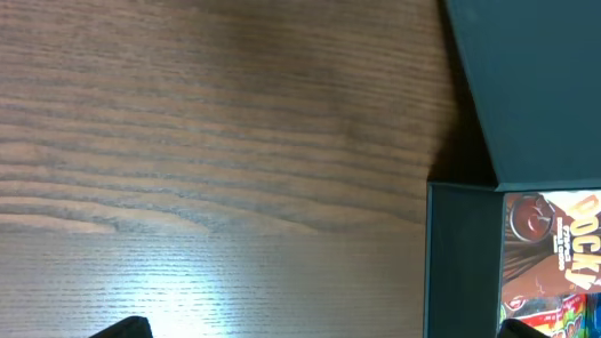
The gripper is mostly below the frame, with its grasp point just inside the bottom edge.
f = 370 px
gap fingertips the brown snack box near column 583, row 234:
0.234 meters.
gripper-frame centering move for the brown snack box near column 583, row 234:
Right 0.177 meters; down 0.054 meters.
